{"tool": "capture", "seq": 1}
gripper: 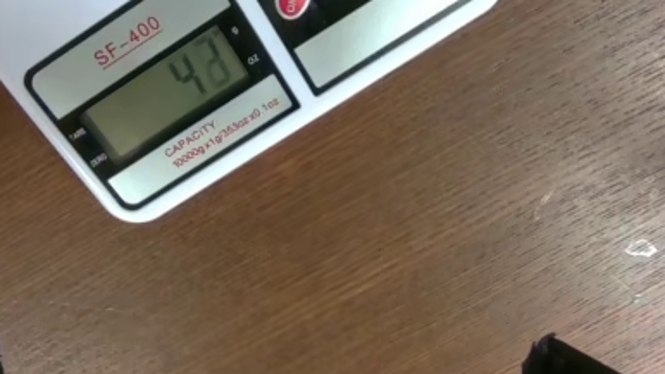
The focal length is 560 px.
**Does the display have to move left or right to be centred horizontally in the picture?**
Right

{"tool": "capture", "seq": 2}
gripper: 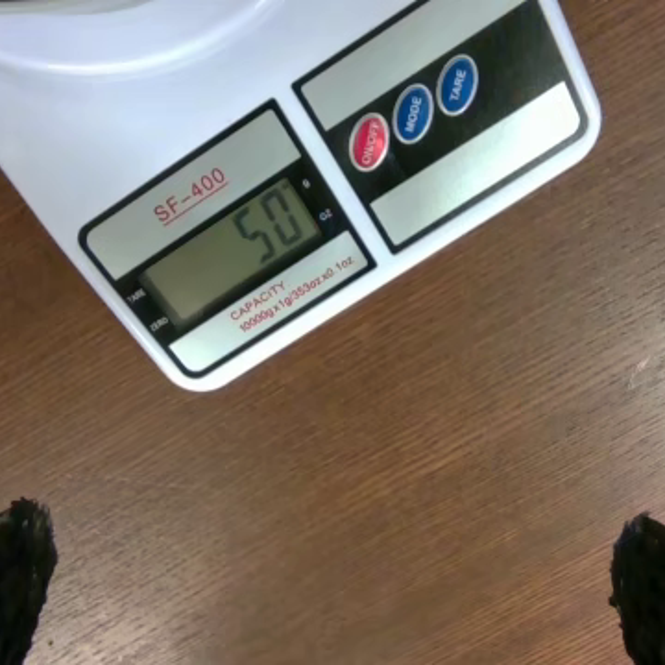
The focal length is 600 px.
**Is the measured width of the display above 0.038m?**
No

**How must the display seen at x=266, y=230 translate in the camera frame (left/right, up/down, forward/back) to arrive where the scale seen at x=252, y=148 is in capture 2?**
Left: 0.00m, up: 0.02m, back: 0.01m

